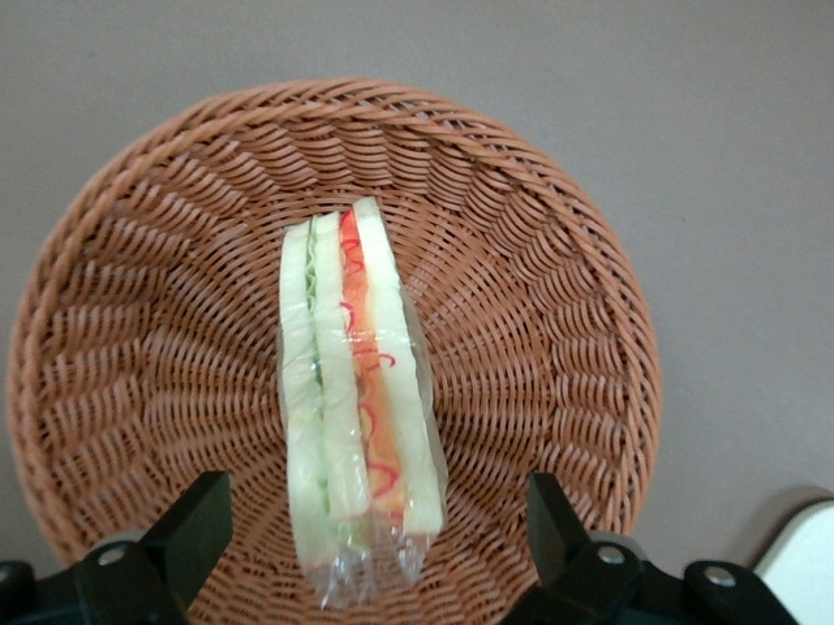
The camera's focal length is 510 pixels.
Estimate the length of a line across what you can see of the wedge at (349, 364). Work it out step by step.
True size ≈ 14.6 cm
Endpoints: (328, 213), (382, 590)
Apparent size = √((382 - 328)² + (590 - 213)²) = 381 px
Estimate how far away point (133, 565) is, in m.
0.10
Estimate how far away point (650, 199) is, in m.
0.28
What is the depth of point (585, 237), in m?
0.22
